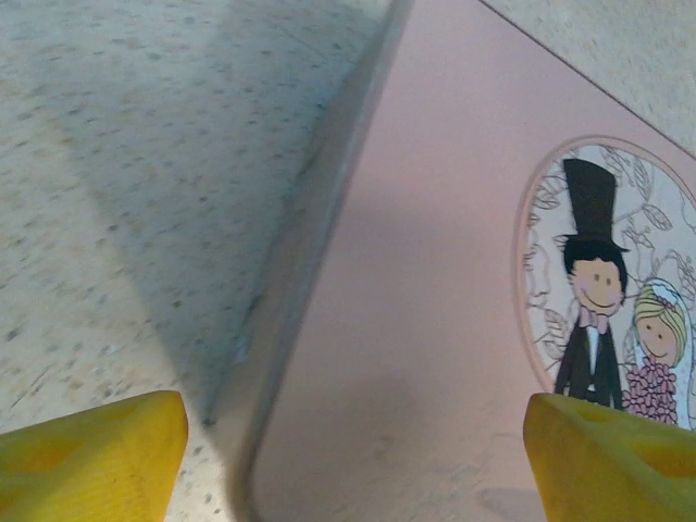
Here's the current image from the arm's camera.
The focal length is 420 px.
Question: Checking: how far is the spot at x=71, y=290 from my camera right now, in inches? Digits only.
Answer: 6.1

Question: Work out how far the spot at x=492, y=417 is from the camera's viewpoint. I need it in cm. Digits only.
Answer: 11.7

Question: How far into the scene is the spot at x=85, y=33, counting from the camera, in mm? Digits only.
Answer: 173

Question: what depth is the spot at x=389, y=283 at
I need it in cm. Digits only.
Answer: 11.1

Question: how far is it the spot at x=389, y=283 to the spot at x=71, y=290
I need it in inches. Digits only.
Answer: 4.8

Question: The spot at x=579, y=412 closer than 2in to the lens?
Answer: No

